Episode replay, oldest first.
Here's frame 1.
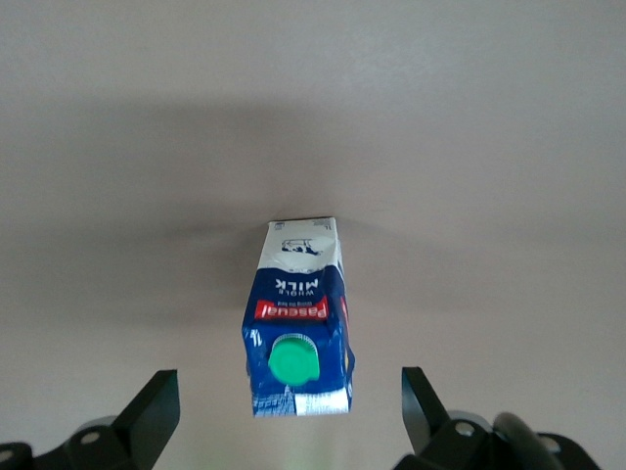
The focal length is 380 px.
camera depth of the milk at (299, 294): 29 cm
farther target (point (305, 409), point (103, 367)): point (103, 367)
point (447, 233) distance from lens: 44 cm
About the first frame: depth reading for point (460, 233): 44 cm
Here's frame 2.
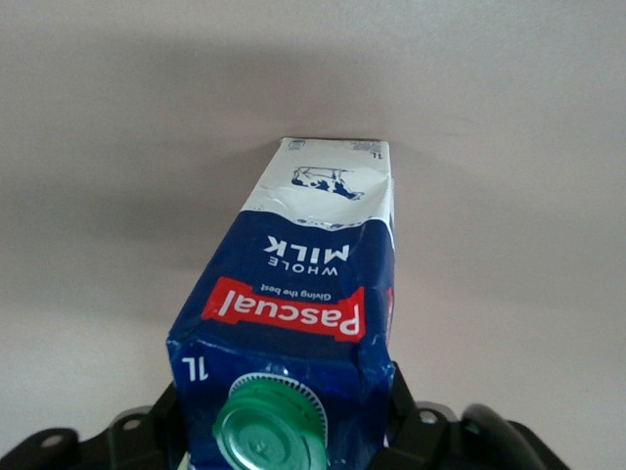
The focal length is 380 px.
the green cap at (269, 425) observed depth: 11 cm
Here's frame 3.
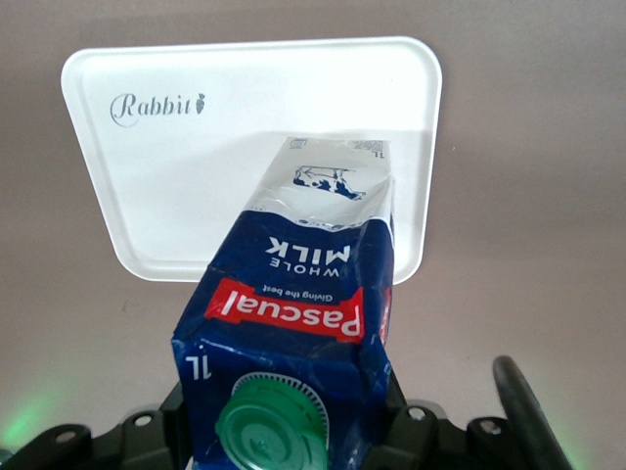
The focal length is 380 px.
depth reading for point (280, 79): 30 cm
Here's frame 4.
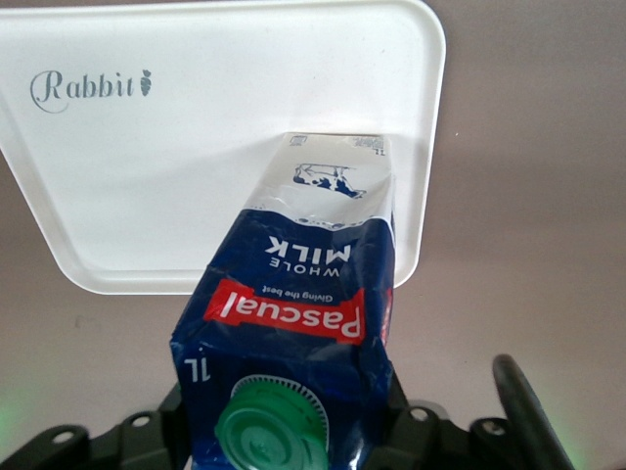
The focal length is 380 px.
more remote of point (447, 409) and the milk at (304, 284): point (447, 409)
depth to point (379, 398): 11 cm
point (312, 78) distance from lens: 24 cm
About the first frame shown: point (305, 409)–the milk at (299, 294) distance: 8 cm
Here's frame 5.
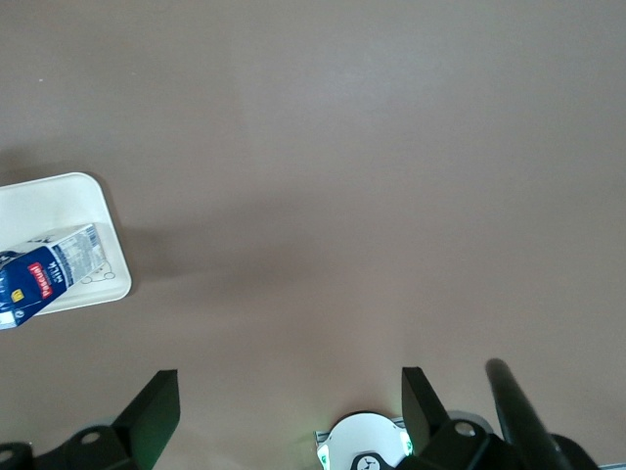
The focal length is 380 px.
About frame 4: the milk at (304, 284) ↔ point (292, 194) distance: 7 cm
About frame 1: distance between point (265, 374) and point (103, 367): 36 cm
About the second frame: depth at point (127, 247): 32 cm
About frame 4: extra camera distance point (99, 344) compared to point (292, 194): 20 cm
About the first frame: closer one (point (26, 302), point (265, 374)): point (265, 374)
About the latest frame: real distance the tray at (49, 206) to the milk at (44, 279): 18 cm
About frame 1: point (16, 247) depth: 44 cm
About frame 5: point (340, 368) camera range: 70 cm
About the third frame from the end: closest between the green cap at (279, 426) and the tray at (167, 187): the green cap
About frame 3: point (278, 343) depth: 11 cm
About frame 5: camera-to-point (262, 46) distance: 55 cm
